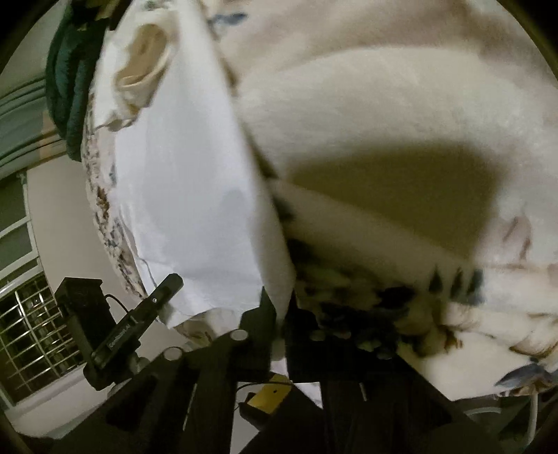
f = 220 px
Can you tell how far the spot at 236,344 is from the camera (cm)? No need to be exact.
7
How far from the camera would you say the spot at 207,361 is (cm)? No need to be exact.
6
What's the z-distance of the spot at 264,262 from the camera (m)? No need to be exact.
0.10
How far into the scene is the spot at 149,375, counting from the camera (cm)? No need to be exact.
5
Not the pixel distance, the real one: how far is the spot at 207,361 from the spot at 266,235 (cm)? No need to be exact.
6
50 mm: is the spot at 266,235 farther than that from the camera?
Yes.
